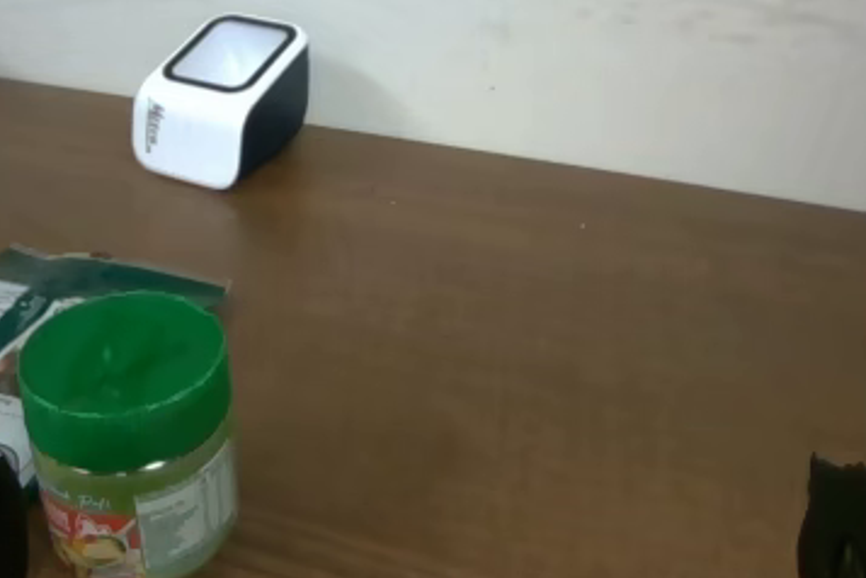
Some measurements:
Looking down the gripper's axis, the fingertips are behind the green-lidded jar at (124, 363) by 139 mm.
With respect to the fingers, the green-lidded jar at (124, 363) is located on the left.
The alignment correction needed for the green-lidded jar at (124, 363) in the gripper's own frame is 86 mm left and 74 mm down.
